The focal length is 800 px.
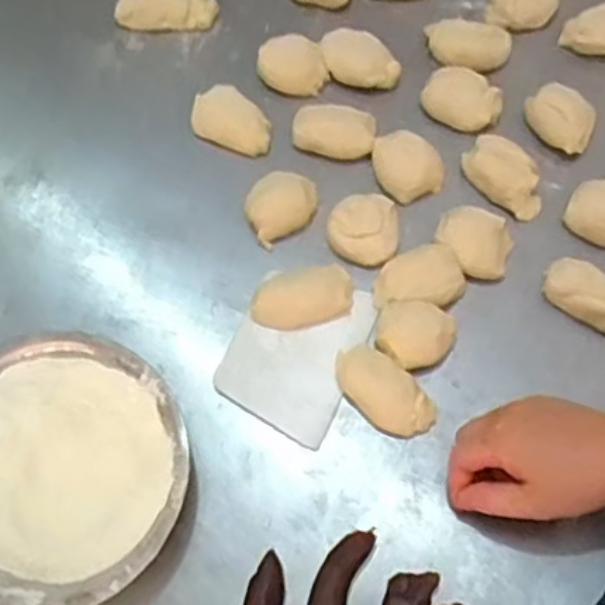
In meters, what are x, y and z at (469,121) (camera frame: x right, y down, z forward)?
(0.142, -0.154, 0.694)

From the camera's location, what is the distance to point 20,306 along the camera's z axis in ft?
2.144

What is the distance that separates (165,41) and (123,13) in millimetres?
47

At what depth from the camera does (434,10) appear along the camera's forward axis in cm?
75.4

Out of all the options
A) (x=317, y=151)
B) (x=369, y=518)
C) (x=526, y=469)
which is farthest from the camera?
(x=317, y=151)

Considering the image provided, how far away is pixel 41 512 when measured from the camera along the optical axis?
555 millimetres

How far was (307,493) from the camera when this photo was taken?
1.893 feet

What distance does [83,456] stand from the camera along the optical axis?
0.565 m

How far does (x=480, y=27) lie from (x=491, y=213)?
0.182 meters

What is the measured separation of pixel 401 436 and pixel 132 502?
0.199 meters

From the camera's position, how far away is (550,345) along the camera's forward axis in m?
0.625

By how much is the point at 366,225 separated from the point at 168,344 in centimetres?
18.3

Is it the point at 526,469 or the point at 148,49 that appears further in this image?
the point at 148,49

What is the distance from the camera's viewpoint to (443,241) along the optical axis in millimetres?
635

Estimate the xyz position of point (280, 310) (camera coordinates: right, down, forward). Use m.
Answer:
(-0.017, 0.006, 0.625)

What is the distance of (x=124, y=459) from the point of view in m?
0.559

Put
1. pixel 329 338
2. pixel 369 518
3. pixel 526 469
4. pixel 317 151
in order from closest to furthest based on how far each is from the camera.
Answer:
pixel 526 469 < pixel 369 518 < pixel 329 338 < pixel 317 151

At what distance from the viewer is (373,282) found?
0.646m

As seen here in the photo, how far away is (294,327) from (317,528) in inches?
6.11

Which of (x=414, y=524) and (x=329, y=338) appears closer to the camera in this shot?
(x=414, y=524)

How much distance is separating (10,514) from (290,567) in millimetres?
199

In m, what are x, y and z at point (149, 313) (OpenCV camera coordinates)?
(-0.122, 0.009, 0.640)

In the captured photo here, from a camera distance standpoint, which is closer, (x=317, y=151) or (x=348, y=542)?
(x=348, y=542)
